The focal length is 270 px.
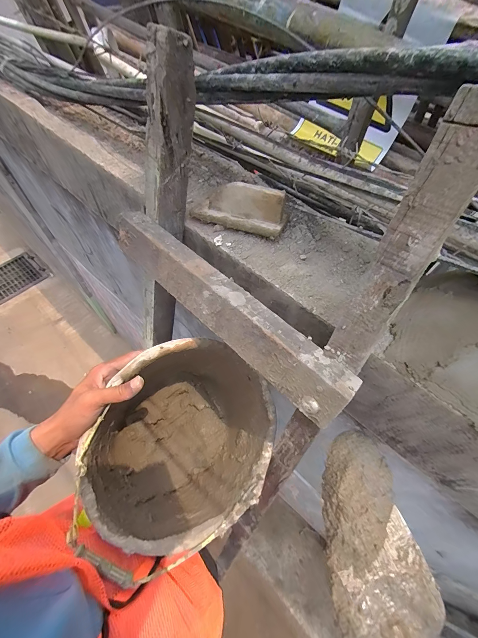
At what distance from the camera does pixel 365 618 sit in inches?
8.42

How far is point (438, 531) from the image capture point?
639mm

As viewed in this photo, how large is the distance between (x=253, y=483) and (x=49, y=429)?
0.285 metres

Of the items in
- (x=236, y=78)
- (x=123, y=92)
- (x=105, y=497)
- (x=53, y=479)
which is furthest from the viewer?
(x=53, y=479)

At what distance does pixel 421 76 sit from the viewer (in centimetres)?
20.6

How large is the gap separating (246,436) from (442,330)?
1.082ft

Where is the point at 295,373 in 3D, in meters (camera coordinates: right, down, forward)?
(0.059, 0.057, 0.285)

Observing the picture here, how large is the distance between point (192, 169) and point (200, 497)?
60.5 cm

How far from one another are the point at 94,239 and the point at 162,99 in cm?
97.0

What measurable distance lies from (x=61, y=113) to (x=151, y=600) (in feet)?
3.224

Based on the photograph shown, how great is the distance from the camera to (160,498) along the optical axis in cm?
43.7

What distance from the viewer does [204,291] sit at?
1.095 feet

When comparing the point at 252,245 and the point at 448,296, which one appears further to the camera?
the point at 252,245

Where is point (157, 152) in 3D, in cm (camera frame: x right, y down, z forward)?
(-10.7, -21.9, 35.6)

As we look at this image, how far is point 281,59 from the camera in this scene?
0.277m

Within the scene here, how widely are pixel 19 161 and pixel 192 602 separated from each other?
5.392 ft

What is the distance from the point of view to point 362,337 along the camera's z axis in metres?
0.265

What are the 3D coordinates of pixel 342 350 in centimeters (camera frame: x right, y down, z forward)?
(10.9, 3.3, 28.3)

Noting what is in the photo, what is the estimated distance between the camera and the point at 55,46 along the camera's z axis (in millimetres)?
840

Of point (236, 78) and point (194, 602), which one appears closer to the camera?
point (236, 78)

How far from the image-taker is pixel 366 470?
0.811 ft

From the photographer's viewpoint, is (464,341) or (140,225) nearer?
(464,341)

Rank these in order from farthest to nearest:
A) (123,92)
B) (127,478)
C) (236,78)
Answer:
1. (123,92)
2. (127,478)
3. (236,78)
